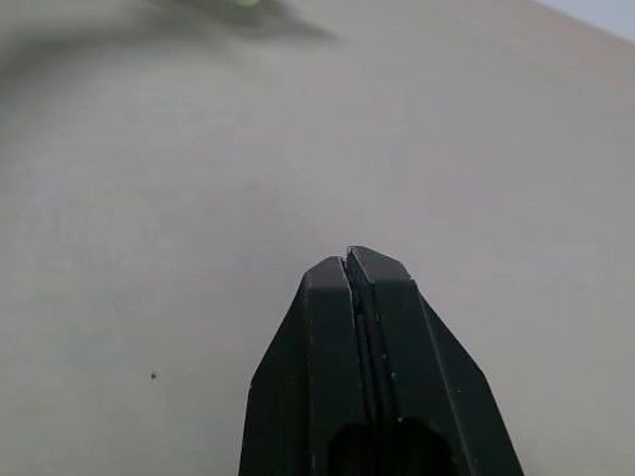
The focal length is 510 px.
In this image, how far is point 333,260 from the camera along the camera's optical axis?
89mm

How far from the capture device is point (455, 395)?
0.063 meters

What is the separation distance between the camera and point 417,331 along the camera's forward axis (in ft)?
0.223

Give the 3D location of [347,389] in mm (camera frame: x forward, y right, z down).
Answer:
(61, 4, 18)

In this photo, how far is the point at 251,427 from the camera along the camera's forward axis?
59 mm

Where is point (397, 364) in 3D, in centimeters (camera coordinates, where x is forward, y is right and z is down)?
(6.3, 1.0, 1.6)

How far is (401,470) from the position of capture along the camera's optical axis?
0.062 meters

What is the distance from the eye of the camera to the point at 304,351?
6.8 centimetres

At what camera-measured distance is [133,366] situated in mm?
165

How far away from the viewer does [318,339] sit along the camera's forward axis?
0.067 metres

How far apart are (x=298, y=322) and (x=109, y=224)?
0.554ft

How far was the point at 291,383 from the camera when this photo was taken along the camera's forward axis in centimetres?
6.4

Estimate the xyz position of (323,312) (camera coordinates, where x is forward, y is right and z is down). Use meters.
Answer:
(0.071, 0.001, 0.010)
